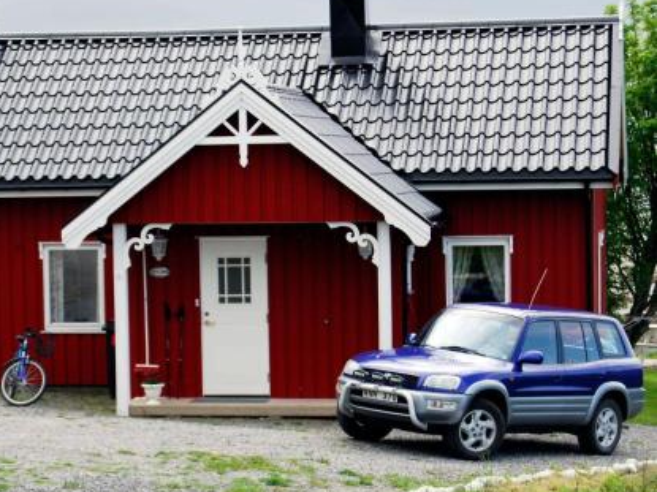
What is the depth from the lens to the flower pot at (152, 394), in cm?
2300.0
